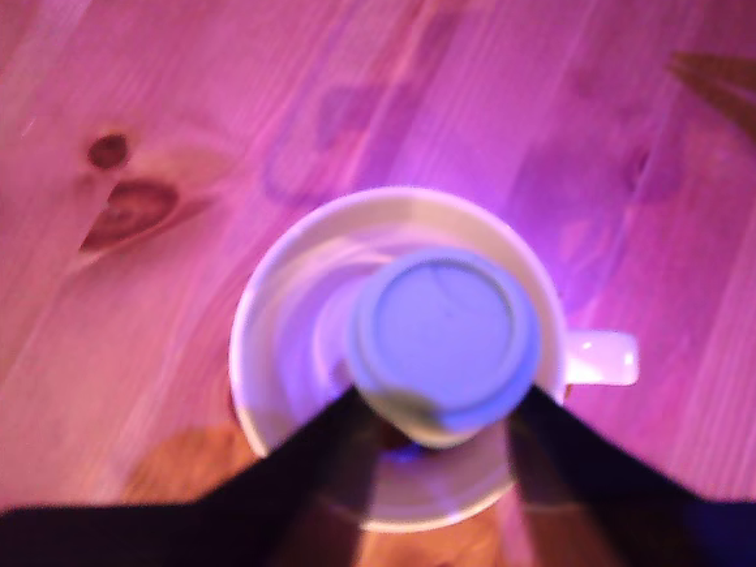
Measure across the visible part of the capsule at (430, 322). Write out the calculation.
True size ≈ 3.1 cm
Opposite edges: (393, 262), (492, 422)
Apparent size = √((492 − 393)² + (422 − 262)²) = 188 px
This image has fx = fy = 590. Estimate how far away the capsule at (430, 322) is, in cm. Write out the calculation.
Depth = focal length × true size / apparent size = 590 × 3.1 / 188 = 9.7 cm
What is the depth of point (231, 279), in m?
0.22
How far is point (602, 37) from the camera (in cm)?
24.8
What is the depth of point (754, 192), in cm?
23.9
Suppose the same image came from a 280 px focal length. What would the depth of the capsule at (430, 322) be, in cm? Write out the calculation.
Depth = focal length × true size / apparent size = 280 × 3.1 / 188 = 4.6 cm
